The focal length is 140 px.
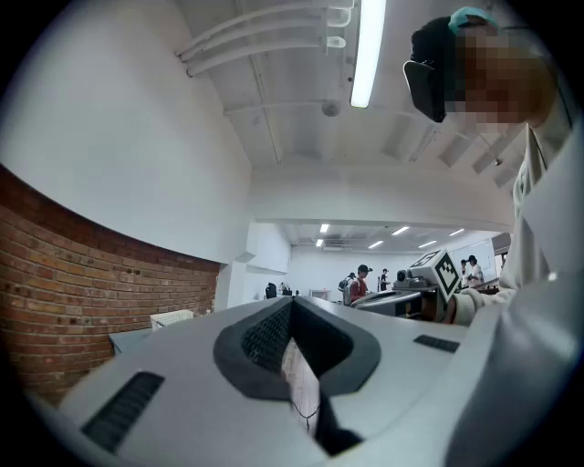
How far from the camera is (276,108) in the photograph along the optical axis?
139.3 cm

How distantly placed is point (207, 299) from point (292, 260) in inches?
181.32

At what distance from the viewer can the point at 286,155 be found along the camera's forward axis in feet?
7.17

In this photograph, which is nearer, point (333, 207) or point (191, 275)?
point (191, 275)

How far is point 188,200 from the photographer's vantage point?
3.198ft

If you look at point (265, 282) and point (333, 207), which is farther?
point (265, 282)

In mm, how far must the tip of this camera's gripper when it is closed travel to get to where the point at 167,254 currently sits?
1291

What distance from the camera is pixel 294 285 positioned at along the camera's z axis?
5.52m

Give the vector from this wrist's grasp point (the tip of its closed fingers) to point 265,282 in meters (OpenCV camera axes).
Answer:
(-0.712, 1.327, 3.580)

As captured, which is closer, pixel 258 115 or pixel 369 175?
pixel 258 115

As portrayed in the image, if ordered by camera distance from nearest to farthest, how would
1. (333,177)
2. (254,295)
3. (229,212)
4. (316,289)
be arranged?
1. (229,212)
2. (333,177)
3. (254,295)
4. (316,289)

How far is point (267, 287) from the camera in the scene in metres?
2.91

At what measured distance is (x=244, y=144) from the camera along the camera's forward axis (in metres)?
1.75

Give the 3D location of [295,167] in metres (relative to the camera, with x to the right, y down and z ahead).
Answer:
(0.063, -1.064, 2.109)

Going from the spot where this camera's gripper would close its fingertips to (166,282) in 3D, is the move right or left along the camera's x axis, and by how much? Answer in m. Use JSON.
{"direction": "left", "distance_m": 1.033}

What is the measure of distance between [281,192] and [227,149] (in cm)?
94.1

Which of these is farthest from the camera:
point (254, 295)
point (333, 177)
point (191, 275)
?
point (254, 295)

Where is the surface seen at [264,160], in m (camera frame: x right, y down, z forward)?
(-0.441, -1.174, 2.077)

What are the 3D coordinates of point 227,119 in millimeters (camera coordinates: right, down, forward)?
(-770, -1385, 1304)

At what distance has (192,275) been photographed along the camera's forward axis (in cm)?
118.4

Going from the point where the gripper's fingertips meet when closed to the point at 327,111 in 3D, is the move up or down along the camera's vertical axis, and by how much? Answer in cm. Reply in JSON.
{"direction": "up", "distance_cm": 124.4}

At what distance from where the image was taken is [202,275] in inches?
51.97

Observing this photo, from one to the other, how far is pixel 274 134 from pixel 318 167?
835 millimetres

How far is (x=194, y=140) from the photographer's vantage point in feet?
3.02

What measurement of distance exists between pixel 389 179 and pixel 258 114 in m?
2.11

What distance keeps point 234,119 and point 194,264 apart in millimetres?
1764

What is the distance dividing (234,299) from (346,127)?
2.82 meters
